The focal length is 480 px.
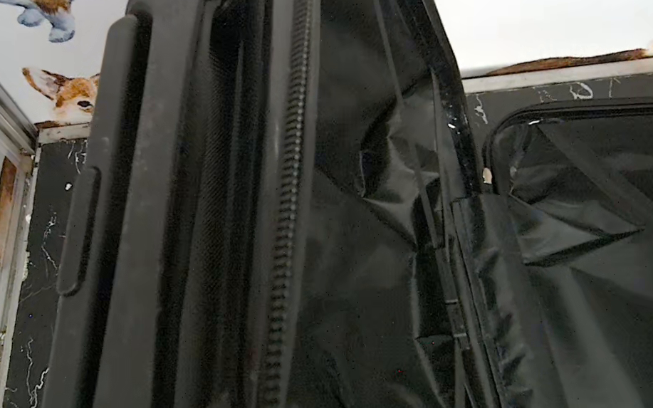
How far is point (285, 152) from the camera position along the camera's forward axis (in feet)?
0.320

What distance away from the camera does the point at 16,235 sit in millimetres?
583

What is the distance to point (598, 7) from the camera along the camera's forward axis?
63.3 centimetres

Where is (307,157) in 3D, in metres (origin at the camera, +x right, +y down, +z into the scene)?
(-0.005, -0.009, 0.099)

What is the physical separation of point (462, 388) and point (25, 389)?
46.1cm

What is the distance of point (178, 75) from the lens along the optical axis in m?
0.106

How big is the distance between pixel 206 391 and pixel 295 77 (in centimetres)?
6.1

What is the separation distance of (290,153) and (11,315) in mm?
587

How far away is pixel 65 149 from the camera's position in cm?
60.6

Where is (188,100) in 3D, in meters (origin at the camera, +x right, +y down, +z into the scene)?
(-0.032, -0.022, 0.104)

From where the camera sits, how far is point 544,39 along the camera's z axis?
2.183 feet

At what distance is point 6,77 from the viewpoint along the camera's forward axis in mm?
544

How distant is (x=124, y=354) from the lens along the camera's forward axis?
8.5 cm

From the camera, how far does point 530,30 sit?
0.645 m

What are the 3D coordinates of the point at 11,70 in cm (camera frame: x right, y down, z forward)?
(-39.4, -15.5, 53.7)
